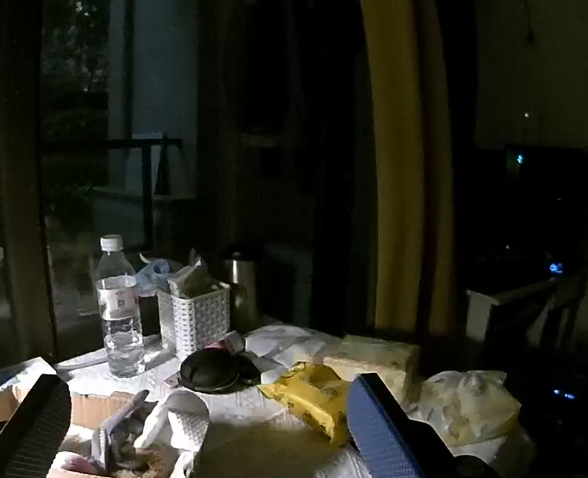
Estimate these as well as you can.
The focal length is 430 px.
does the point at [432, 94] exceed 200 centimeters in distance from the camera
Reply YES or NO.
NO.
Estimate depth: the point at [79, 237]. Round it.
It's 69 centimeters away.
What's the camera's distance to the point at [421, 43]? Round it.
89 centimeters from the camera.
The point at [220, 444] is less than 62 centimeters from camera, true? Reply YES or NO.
YES.
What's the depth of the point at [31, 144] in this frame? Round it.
Somewhere near 59 centimeters.
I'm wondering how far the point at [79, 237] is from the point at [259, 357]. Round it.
They're about 38 centimeters apart.
